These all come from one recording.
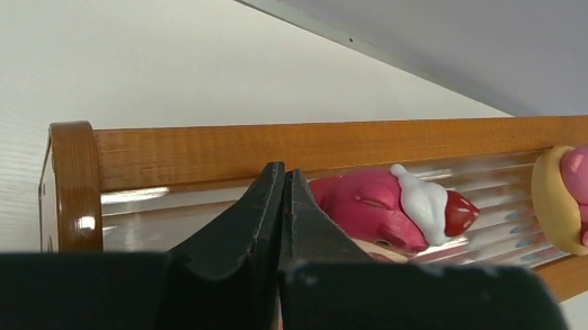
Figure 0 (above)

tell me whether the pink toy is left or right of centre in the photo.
right
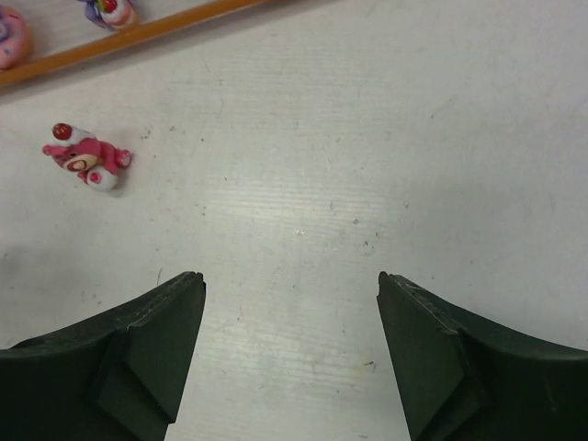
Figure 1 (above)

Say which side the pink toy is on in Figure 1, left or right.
left
